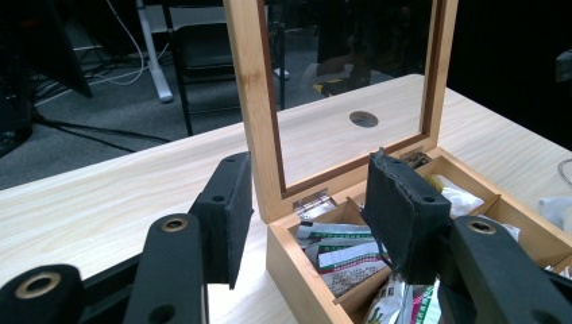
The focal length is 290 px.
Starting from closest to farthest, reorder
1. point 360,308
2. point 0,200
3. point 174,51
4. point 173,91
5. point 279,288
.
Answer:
point 360,308, point 279,288, point 0,200, point 174,51, point 173,91

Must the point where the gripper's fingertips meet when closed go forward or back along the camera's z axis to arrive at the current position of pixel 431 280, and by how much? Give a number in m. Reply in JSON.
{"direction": "back", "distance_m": 0.035}

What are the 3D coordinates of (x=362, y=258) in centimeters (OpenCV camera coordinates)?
(5.8, 7.4, 22.4)

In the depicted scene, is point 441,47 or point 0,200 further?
point 0,200

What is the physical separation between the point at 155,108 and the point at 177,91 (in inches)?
7.90

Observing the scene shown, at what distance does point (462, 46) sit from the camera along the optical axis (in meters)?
1.050

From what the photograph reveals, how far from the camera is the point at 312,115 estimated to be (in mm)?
245

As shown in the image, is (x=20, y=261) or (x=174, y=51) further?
(x=174, y=51)

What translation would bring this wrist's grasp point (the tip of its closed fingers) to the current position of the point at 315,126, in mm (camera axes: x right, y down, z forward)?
(15, -38, 138)

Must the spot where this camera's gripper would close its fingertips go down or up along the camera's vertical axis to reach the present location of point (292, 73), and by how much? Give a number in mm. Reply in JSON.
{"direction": "up", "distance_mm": 73}

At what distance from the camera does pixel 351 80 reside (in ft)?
0.834

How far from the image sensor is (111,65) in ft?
6.192

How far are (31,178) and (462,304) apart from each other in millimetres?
1534

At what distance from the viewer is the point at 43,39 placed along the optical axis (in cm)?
130.2

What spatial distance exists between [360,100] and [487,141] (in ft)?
1.123

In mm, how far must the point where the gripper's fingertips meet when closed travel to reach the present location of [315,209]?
154

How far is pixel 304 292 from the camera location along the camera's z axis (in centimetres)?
22.3

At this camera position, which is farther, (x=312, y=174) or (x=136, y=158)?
(x=136, y=158)

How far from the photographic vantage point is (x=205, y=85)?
70.69 inches

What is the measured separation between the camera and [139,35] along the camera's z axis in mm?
1905

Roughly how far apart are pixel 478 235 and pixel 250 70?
0.166 m

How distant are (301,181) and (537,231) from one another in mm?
223

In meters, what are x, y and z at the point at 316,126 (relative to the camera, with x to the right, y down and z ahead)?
(0.026, -0.031, 0.252)

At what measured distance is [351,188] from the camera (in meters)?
0.283

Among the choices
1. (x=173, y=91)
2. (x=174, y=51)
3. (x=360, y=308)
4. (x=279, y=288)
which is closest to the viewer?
(x=360, y=308)

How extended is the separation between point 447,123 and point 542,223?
282mm

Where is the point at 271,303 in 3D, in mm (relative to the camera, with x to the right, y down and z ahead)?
(-13, 131, 271)
